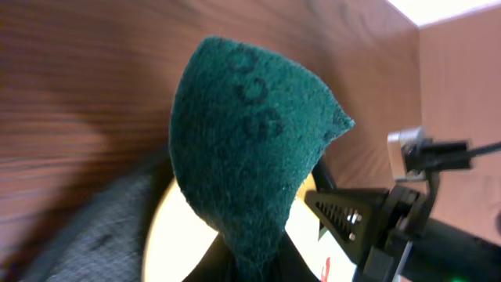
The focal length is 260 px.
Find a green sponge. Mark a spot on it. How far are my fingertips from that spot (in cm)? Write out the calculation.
Where the fingertips would meet: at (250, 231), depth ≈ 9.5 cm
Green sponge: at (258, 118), depth ≈ 6.7 cm
Ahead = object depth − fingertip depth = 6.7 − 9.5 = -2.8 cm
Right of the fingertips ≈ 0.3 cm
Down from the fingertips ≈ -4.0 cm
Straight-line distance = √(ahead² + right² + down²) = √((-2.8)² + 0.3² + (-4.0)²) = 4.9 cm
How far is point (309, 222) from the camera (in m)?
0.278
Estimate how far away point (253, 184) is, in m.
0.065
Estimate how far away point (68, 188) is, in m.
0.146
